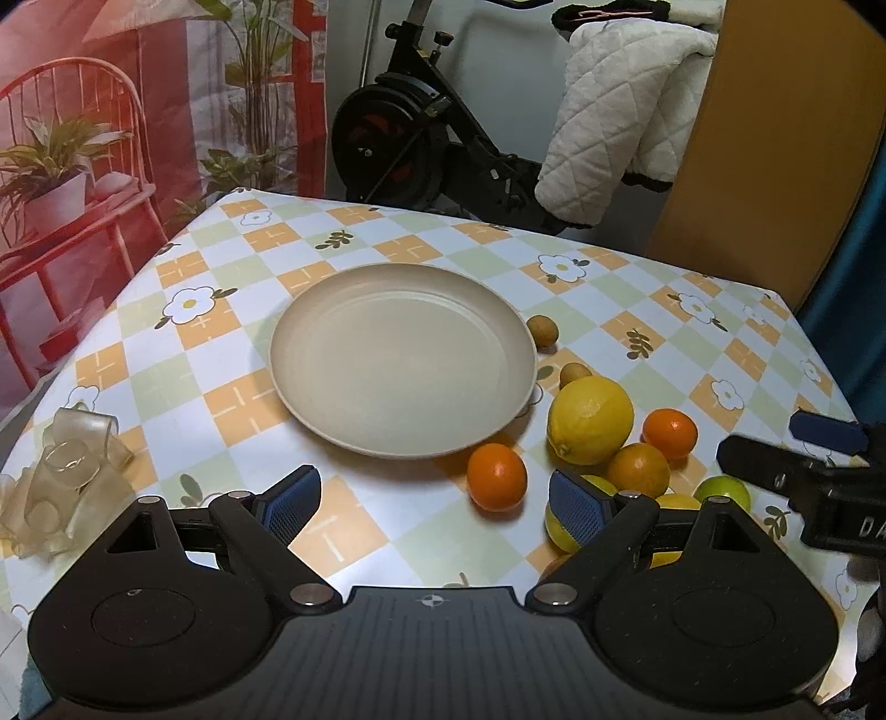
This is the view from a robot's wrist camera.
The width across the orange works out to 0.036 metres.
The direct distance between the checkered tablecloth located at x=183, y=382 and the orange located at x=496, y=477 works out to 0.241 metres.
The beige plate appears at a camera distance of 0.314 metres.
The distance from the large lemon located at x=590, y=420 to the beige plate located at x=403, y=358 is 0.145 metres.
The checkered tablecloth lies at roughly 0.281 metres from the camera.
